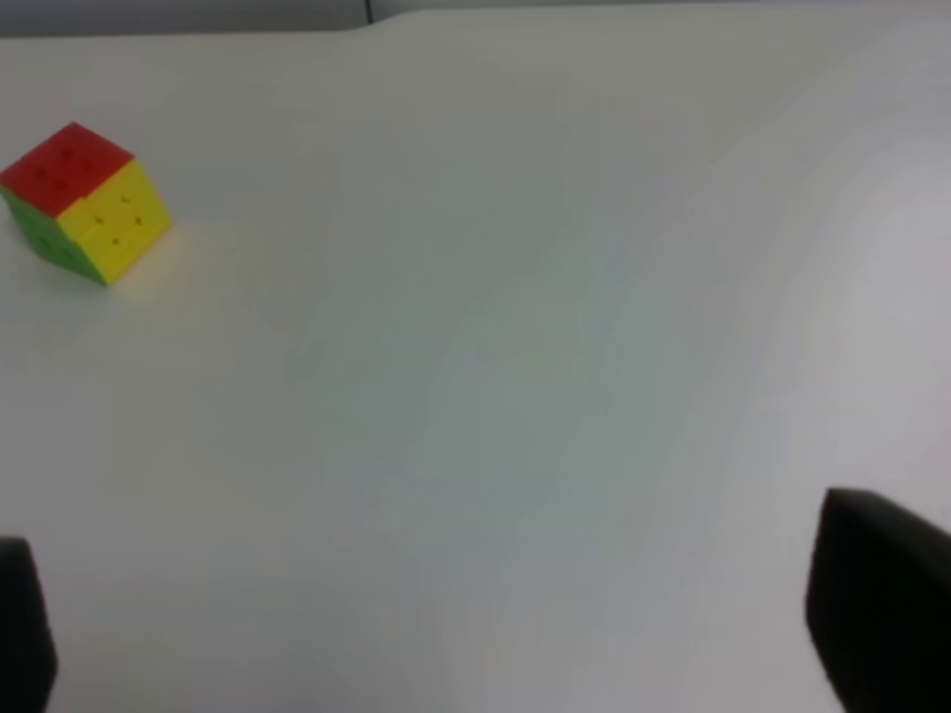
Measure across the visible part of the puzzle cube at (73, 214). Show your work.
Real span ≈ 7.2 cm
Endpoints: (32, 245), (140, 167)
Apparent span = √((140 - 32)² + (245 - 167)²) = 133 px
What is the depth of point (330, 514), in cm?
40.3
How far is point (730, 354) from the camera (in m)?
0.45
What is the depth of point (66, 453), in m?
0.42
